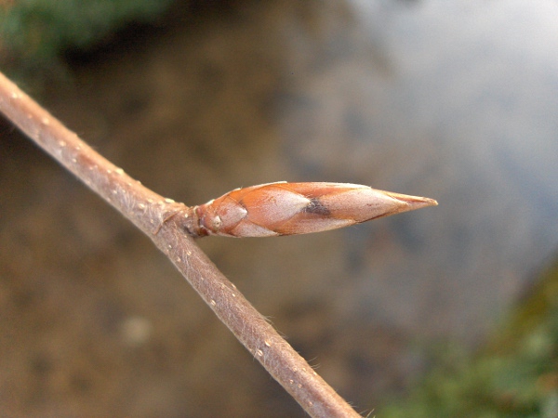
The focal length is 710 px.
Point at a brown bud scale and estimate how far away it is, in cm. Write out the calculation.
Pixel: (298, 208)
Edge pixels: (198, 215), (434, 201)
Size in pixels = sqrt((434 - 198)^2 + (215 - 201)^2) = 236 px
True size: about 1.8 cm
Depth = focal length * true size / size in pixels = 710 * 1.8 / 236 = 5.4 cm
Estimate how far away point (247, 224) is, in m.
0.056
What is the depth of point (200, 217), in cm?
6.1
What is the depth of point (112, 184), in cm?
6.6
